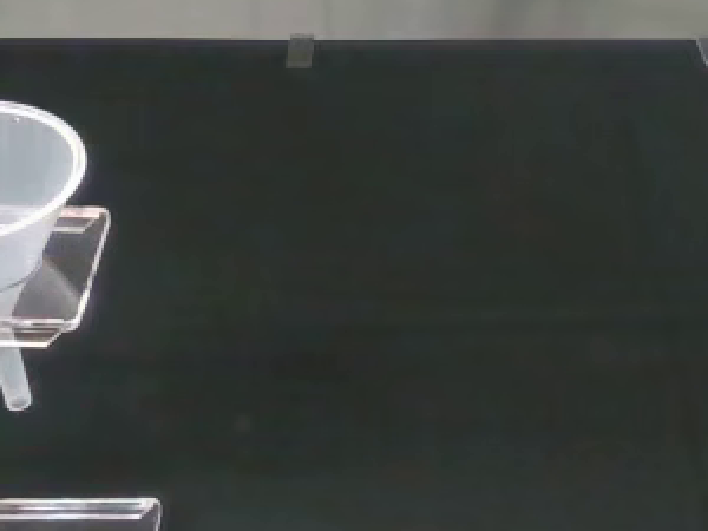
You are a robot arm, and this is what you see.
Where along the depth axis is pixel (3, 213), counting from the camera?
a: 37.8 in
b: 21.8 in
b
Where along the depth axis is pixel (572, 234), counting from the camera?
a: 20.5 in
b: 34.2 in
b
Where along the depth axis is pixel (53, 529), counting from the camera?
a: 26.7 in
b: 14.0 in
a
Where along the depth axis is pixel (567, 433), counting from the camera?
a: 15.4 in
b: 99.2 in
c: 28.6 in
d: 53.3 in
c
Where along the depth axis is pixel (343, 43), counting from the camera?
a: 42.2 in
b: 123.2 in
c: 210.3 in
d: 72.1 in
a
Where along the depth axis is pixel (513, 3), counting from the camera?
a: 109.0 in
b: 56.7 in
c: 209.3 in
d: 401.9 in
b
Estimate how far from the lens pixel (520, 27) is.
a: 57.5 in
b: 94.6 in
a
